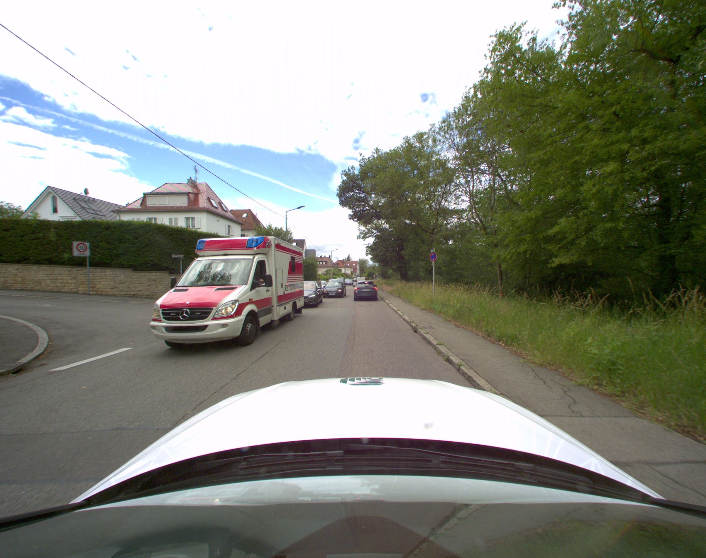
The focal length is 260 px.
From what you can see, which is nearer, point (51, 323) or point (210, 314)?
point (210, 314)

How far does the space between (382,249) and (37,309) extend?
2823 cm

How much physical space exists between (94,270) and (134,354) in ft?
50.6

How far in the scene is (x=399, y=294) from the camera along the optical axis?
21182 mm

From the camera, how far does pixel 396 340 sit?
663 centimetres

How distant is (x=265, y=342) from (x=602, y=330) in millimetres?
7061

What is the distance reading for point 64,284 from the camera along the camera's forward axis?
16.0m

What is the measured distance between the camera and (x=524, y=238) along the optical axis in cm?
966

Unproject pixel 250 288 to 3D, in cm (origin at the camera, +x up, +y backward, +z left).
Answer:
(-27, -644, 261)

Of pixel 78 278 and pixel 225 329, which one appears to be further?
pixel 78 278

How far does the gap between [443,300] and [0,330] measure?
1390cm

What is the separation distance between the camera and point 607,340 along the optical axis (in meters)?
3.84

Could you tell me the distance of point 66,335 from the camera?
7.41m

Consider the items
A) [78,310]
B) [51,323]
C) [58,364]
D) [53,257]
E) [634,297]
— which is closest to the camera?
[58,364]

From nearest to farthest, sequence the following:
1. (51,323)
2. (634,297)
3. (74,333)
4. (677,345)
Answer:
(677,345) < (74,333) < (51,323) < (634,297)

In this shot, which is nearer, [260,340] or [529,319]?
[529,319]

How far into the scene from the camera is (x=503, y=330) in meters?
5.78

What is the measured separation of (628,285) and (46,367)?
18.8m

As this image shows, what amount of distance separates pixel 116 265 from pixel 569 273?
24.4 metres

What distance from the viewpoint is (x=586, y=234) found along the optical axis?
273 inches

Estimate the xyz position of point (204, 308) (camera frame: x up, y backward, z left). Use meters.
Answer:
(-0.65, -5.64, 3.27)

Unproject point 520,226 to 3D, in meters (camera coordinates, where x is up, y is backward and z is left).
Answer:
(1.92, -10.09, -6.21)

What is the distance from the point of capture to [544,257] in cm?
960
